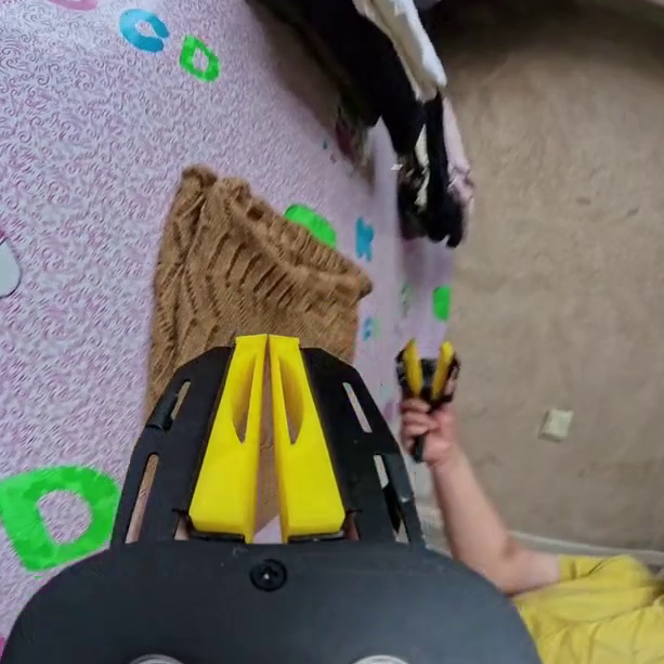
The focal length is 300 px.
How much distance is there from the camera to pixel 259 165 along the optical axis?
0.291 metres

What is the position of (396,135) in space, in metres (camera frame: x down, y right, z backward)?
(-0.383, 0.140, -0.530)

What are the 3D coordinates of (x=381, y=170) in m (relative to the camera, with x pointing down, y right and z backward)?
(-0.370, 0.124, -0.650)

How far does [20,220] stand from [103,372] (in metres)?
0.117

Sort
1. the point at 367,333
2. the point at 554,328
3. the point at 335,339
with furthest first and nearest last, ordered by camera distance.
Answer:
1. the point at 554,328
2. the point at 367,333
3. the point at 335,339

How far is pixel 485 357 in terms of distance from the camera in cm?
118.1

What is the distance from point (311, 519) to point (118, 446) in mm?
205

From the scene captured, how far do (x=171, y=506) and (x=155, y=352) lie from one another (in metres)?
0.174

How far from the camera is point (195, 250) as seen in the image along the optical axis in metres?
0.206

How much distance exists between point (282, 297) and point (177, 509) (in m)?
0.248

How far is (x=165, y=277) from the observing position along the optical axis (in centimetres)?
19.9

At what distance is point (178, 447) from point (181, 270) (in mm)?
171

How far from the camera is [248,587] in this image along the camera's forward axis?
0.041 metres

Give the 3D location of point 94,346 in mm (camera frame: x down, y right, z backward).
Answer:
(8, -159, -164)

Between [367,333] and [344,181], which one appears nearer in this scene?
[344,181]

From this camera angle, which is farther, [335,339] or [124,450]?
[335,339]

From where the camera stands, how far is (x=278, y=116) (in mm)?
306

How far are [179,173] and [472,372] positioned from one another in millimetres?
1264

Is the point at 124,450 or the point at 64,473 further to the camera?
the point at 124,450

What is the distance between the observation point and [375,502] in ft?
0.221

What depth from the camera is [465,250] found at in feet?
3.858

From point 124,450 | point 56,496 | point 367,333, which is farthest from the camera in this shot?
point 367,333

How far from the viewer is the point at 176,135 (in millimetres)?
196
